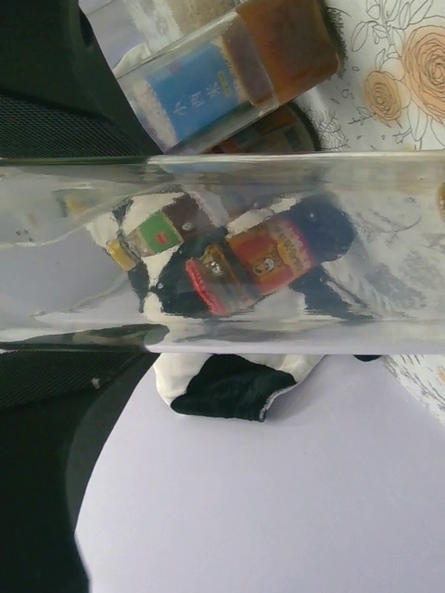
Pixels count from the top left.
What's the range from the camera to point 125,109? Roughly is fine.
about 92 millimeters
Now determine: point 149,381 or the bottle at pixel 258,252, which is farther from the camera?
point 149,381
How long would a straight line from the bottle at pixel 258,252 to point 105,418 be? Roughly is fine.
about 54 millimeters
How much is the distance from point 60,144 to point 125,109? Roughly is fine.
about 18 millimeters
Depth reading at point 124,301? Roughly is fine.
about 107 millimeters
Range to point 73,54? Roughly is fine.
about 53 millimeters
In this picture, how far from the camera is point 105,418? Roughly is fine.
about 86 millimeters
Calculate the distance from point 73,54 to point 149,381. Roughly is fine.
about 716 millimeters
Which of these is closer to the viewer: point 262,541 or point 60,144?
point 60,144
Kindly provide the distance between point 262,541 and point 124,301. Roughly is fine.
about 443 millimeters
